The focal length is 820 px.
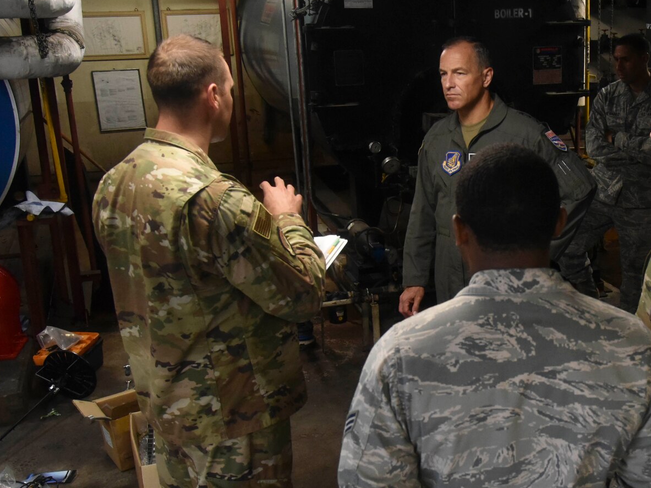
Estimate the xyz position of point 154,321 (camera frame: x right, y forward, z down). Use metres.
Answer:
(-0.44, 2.17, 0.20)

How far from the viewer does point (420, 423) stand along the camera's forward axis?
1.30 m

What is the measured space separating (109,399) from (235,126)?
3797 millimetres

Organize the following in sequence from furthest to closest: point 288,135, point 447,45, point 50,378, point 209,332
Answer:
point 288,135 → point 50,378 → point 447,45 → point 209,332

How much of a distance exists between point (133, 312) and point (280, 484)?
2.07 feet

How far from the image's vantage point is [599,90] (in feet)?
18.0

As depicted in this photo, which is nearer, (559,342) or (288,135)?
(559,342)

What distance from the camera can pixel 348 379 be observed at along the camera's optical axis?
454 centimetres

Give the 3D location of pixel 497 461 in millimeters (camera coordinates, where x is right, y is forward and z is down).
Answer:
(280, 1304, 356)

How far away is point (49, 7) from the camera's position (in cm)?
471

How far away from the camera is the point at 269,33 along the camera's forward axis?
19.7 ft

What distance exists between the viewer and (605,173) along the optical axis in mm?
4805

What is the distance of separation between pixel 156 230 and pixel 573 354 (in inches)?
46.2

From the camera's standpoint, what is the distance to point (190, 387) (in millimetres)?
2203

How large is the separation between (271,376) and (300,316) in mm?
212

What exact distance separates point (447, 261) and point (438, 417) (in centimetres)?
206

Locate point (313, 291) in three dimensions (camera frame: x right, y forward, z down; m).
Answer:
(-0.03, 2.19, 0.13)

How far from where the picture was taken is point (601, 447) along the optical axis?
1306 millimetres

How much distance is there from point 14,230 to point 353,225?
9.90 ft

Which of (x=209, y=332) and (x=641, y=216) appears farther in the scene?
(x=641, y=216)

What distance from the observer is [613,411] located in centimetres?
128

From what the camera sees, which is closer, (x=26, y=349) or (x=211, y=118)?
(x=211, y=118)

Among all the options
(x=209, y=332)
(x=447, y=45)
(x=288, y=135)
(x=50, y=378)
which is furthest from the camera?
(x=288, y=135)
